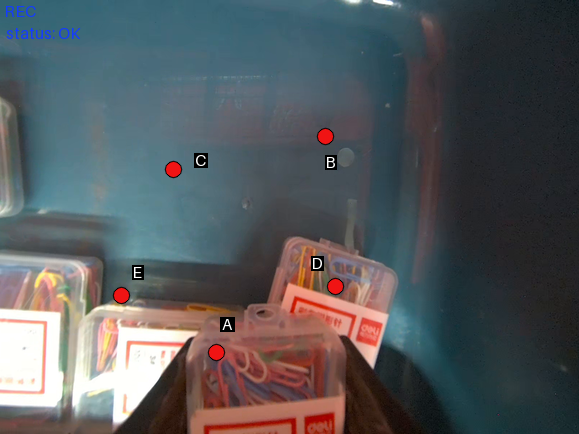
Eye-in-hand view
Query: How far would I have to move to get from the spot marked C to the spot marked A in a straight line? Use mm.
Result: 86 millimeters.
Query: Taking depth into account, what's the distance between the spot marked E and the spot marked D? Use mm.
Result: 103 millimeters.
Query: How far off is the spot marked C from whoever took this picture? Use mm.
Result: 118 millimeters.
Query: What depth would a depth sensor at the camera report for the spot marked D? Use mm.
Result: 111 millimeters.
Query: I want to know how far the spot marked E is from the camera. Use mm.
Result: 113 millimeters.
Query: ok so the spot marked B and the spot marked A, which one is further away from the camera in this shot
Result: The spot marked B.
